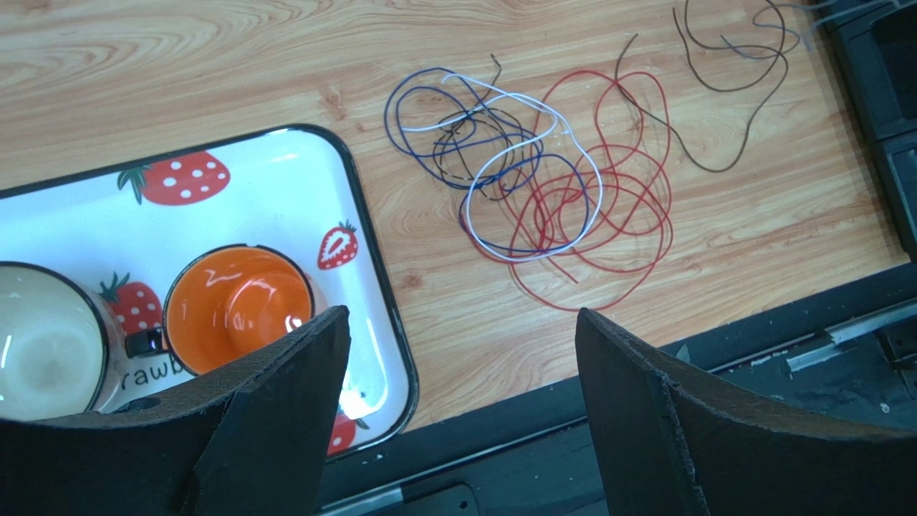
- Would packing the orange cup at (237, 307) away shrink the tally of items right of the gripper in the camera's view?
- no
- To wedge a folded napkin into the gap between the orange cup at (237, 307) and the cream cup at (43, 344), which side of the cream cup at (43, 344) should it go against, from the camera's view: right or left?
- right
